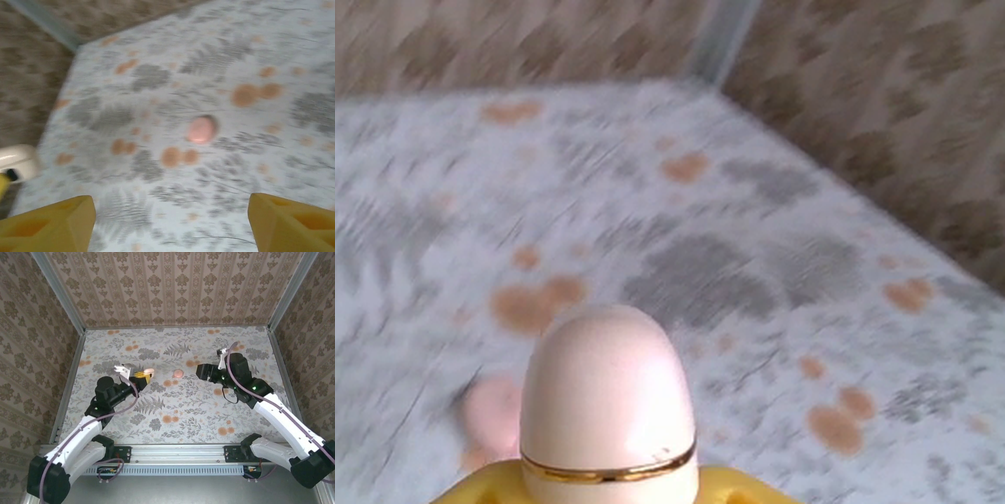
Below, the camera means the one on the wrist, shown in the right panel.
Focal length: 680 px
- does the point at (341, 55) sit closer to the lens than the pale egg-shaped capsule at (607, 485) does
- No.
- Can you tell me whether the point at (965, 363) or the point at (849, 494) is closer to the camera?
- The point at (849, 494).
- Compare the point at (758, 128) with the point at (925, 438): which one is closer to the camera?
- The point at (925, 438).
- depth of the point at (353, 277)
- Roughly 40 cm.
